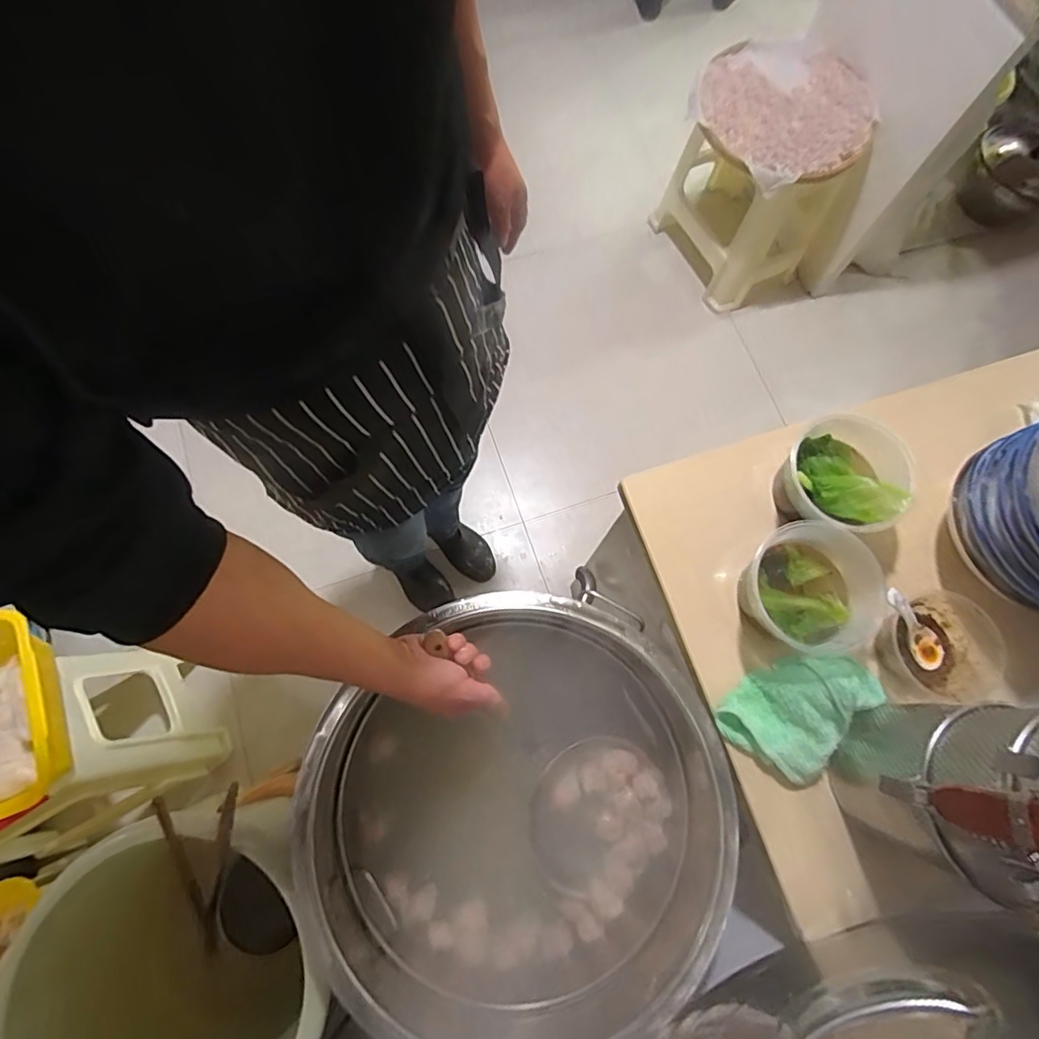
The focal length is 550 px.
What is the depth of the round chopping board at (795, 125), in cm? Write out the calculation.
Endpoints: (694, 113), (876, 114)
Actual span ≈ 40.8 cm
Span in pixels = sqrt((876 - 694)^2 + (114 - 113)^2) = 182 px
Depth = focal length * actual span / span in pixels = 550 * 40.8 / 182 = 123.3 cm
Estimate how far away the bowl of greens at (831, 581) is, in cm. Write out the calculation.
Endpoints: (737, 590), (888, 590)
Actual span ≈ 16.4 cm
Span in pixels = 888 - 737 = 151 px
Depth = focal length * actual span / span in pixels = 550 * 16.4 / 151 = 59.7 cm
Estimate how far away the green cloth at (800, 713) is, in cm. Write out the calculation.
Endpoints: (849, 658), (757, 761)
Actual span ≈ 14.6 cm
Span in pixels = sqrt((849 - 757)^2 + (761 - 658)^2) = 138 px
Depth = focal length * actual span / span in pixels = 550 * 14.6 / 138 = 58.2 cm
